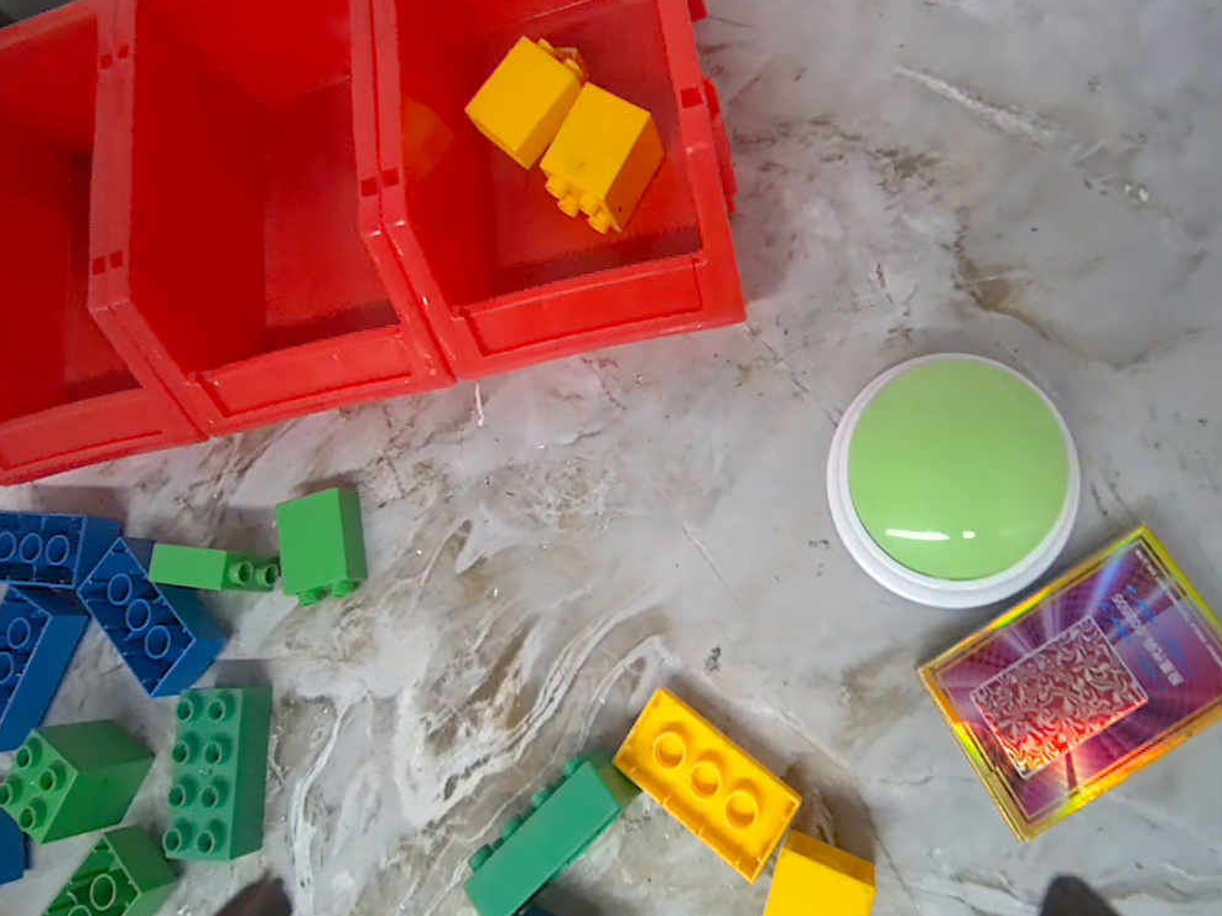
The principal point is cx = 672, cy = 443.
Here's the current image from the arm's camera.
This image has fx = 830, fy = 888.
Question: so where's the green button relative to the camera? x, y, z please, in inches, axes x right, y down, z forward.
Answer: (3.8, 0.2, 11.0)

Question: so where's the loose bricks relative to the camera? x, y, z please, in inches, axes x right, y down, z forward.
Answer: (-7.4, 4.9, 13.7)

